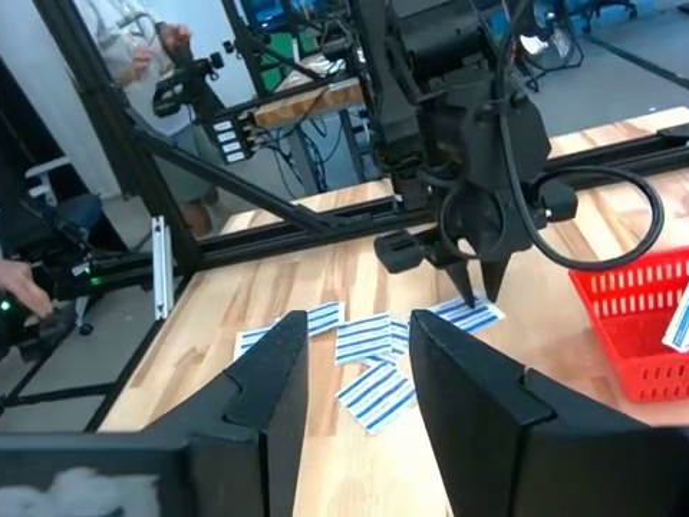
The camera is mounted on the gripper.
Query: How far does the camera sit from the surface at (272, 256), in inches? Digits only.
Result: 28.2
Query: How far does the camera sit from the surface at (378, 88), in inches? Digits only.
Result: 21.8
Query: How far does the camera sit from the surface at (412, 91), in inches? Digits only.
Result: 14.3
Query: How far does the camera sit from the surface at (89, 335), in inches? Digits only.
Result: 97.9
